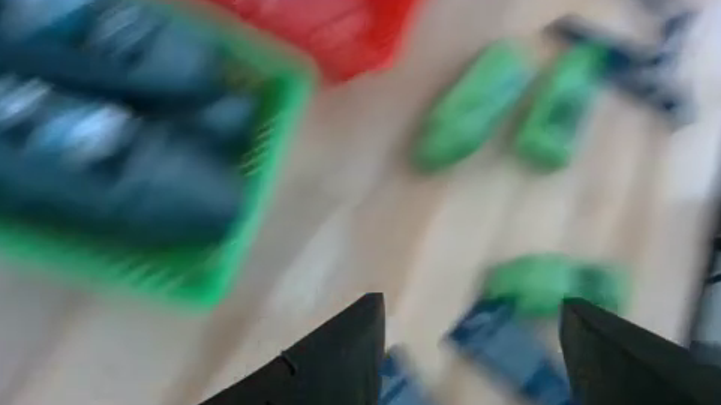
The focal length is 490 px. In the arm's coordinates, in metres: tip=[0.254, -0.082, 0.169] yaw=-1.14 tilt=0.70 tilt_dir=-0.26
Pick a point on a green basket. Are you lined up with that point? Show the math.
Green basket: at (188, 276)
Where the gripper would land if lowered vertically: (298, 315)
Gap right in the picture ≈ -0.056 m
Gap up in the picture ≈ 0.016 m
Picture right, in the arm's axes = (cos(yaw), sin(yaw)) = (cos(-1.14), sin(-1.14)) = (0.418, -0.909)
Picture up, in the arm's axes = (-sin(yaw), cos(yaw)) = (0.909, 0.418)
Move = gap right × picture right + gap up × picture up = -0.056 × (0.418, -0.909) + 0.016 × (0.909, 0.418) = (-0.009, 0.058) m
Target = tip + move = (0.254, -0.082) + (-0.009, 0.058) = (0.245, -0.024) m
Distance to move = √((-0.009)² + 0.058²) = 0.059 m
Lined up (within 0.02 m)? 0.059 ≥ 0.02, so no
